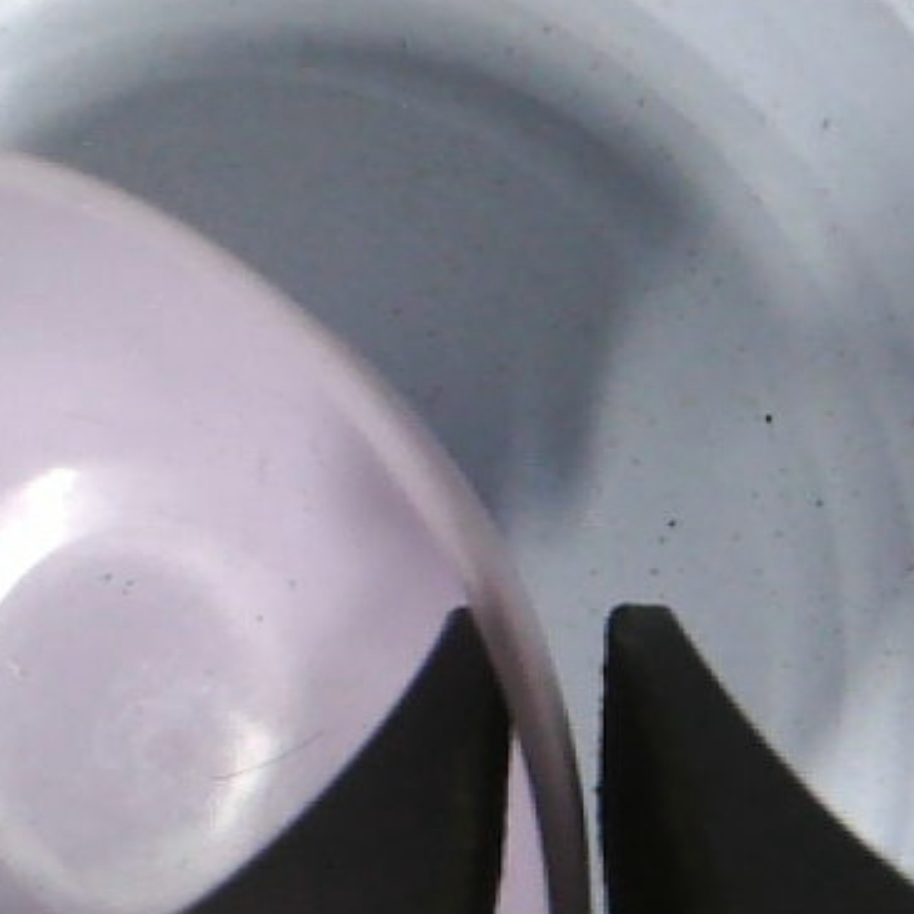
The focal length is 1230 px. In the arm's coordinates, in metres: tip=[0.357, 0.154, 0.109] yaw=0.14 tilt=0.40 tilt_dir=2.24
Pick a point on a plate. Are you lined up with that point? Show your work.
Plate: pixel (577, 113)
Spot straight below the gripper: (562, 696)
Gap right in the picture ≈ -0.005 m
Gap up in the picture ≈ 0.062 m
Picture right, in the arm's axes = (cos(yaw), sin(yaw)) = (cos(0.14), sin(0.14)) = (0.990, 0.140)
Picture up, in the arm's axes = (-sin(yaw), cos(yaw)) = (-0.140, 0.990)
Move = gap right × picture right + gap up × picture up = -0.005 × (0.990, 0.140) + 0.062 × (-0.140, 0.990) = (-0.014, 0.061) m
New position = tip + move = (0.357, 0.154) + (-0.014, 0.061) = (0.343, 0.215) m
Distance to move = √((-0.014)² + 0.061²) = 0.063 m
Lined up (within 0.02 m)? 0.063 ≥ 0.02, so no
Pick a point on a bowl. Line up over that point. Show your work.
Bowl: pixel (116, 552)
Spot straight below the gripper: (562, 696)
Gap right in the picture ≈ -0.061 m
Gap up in the picture ≈ 0.008 m
Picture right, in the arm's axes = (cos(yaw), sin(yaw)) = (cos(0.14), sin(0.14)) = (0.990, 0.140)
Picture up, in the arm's axes = (-sin(yaw), cos(yaw)) = (-0.140, 0.990)
Move = gap right × picture right + gap up × picture up = -0.061 × (0.990, 0.140) + 0.008 × (-0.140, 0.990) = (-0.062, -0.001) m
New position = tip + move = (0.357, 0.154) + (-0.062, -0.001) = (0.295, 0.153) m
Distance to move = √((-0.062)² + (-0.001)²) = 0.062 m
Already lined up (within 0.02 m)? 0.062 ≥ 0.02, so no
